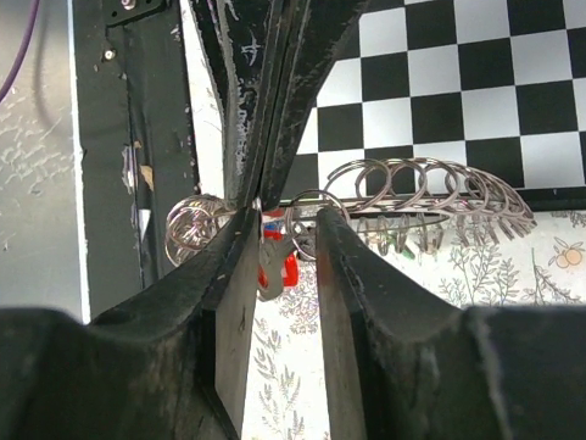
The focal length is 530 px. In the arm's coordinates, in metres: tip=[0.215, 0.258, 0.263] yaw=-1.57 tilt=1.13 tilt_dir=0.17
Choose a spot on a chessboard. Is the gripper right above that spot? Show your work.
Chessboard: at (533, 67)
Spot straight below the gripper: (412, 251)
Offset right in the picture ≈ 0.090 m
Offset up in the picture ≈ 0.120 m
Picture right, in the arm's axes = (cos(yaw), sin(yaw)) = (cos(-1.57), sin(-1.57)) = (0.001, -1.000)
Picture up, in the arm's axes = (-sin(yaw), cos(yaw)) = (1.000, 0.001)
Move = offset right · picture right + offset up · picture up = 0.090 · (0.001, -1.000) + 0.120 · (1.000, 0.001) = (0.120, -0.090) m
Target = tip + move = (0.215, 0.258) + (0.120, -0.090) = (0.335, 0.168) m
Length of the move = √(0.120² + (-0.090)²) = 0.150 m
Lined up (within 0.02 m)? 0.150 ≥ 0.02, so no
